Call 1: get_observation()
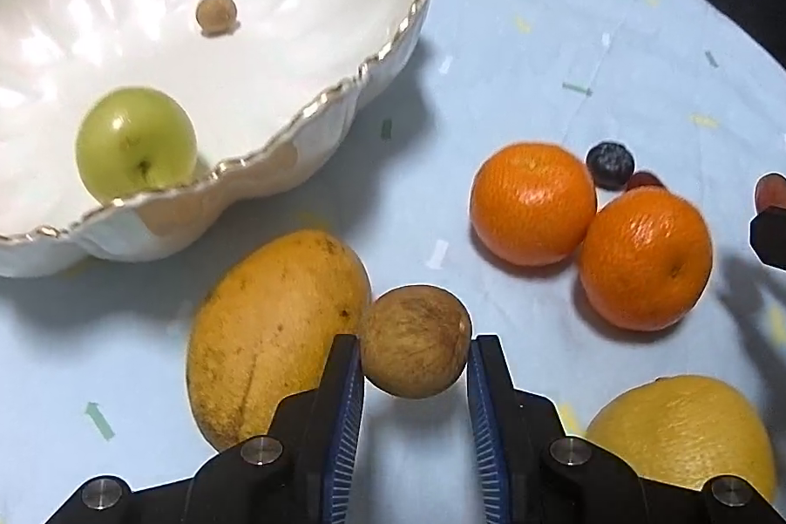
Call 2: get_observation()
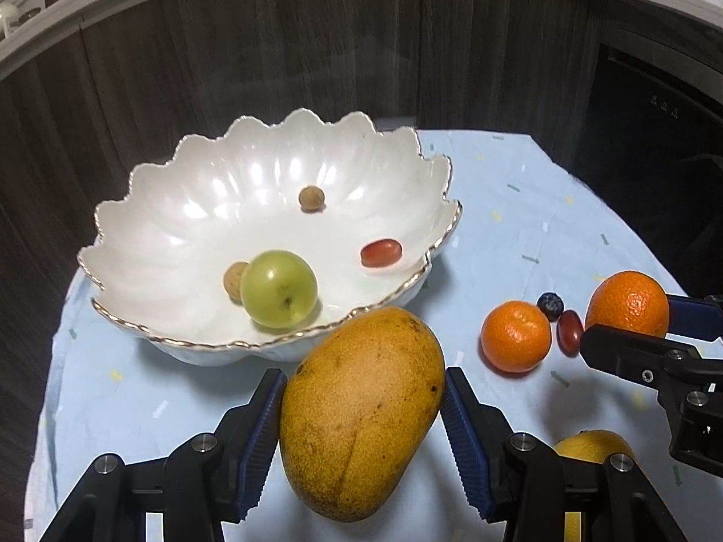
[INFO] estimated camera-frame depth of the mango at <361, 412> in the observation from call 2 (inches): 4
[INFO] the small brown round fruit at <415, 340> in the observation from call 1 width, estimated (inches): 1
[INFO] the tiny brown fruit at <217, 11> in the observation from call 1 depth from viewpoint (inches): 10
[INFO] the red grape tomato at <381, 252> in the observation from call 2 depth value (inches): 10
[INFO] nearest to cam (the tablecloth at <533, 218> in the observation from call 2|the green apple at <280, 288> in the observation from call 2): green apple
